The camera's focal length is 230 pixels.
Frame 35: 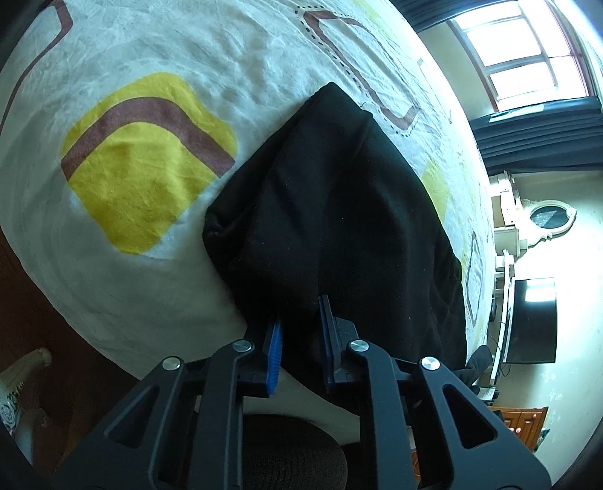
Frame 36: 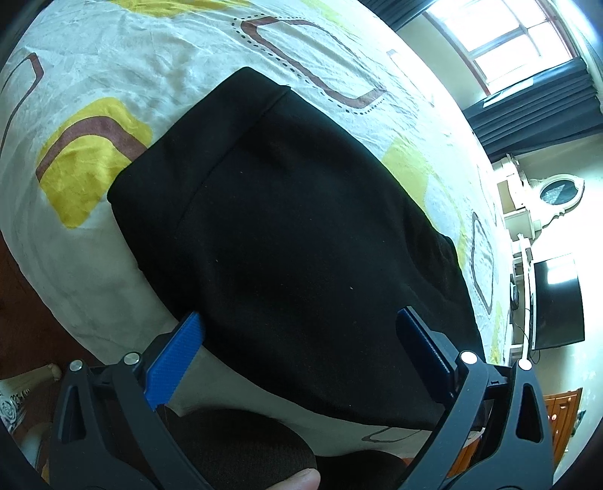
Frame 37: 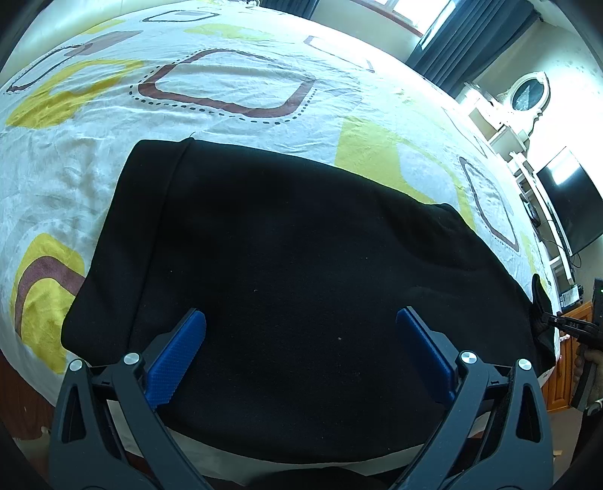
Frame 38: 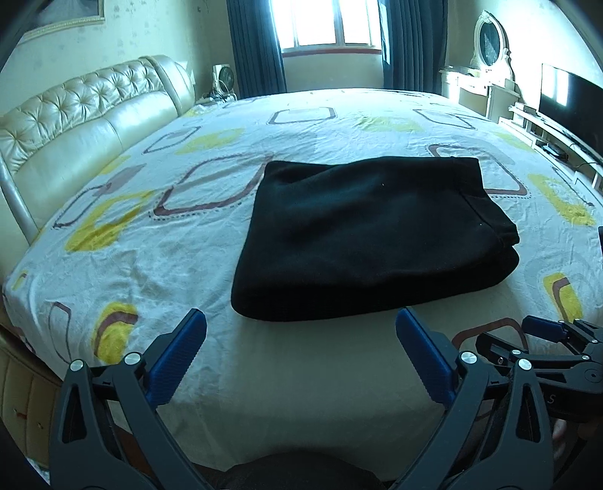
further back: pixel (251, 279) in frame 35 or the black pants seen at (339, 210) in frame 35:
the black pants seen at (339, 210) in frame 35
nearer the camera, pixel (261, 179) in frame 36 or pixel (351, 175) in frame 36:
pixel (261, 179) in frame 36
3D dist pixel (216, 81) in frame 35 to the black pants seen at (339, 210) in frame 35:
11 cm
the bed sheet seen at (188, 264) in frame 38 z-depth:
26 cm
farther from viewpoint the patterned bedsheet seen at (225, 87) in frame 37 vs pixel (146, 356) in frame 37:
the patterned bedsheet seen at (225, 87) in frame 37
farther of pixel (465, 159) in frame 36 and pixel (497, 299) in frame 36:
pixel (465, 159) in frame 36
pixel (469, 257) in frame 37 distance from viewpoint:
21 cm
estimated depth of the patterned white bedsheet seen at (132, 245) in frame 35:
8 cm
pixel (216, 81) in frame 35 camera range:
11 cm
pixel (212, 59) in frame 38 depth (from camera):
205 cm
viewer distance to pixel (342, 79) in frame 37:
37 cm
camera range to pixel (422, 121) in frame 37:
43 cm
